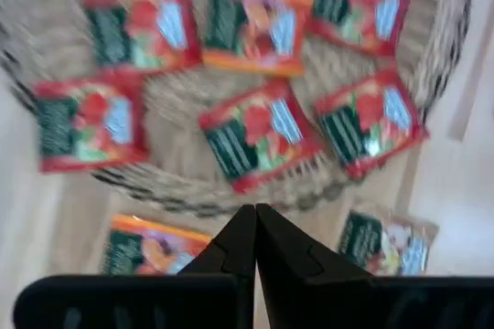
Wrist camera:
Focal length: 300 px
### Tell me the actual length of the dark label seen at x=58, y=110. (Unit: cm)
4

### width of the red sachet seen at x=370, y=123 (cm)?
7

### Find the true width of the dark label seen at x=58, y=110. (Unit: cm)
2

